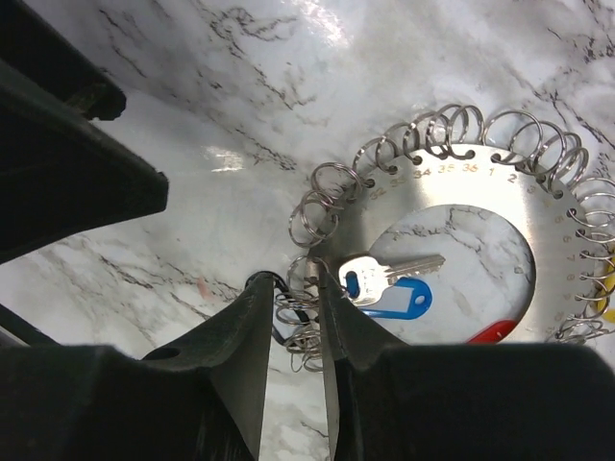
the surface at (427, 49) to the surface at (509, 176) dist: 6.7 centimeters
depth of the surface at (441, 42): 15.3 centimeters
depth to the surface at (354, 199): 17.4 centimeters
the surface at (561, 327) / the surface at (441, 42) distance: 15.3 centimeters
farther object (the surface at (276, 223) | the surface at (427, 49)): the surface at (276, 223)
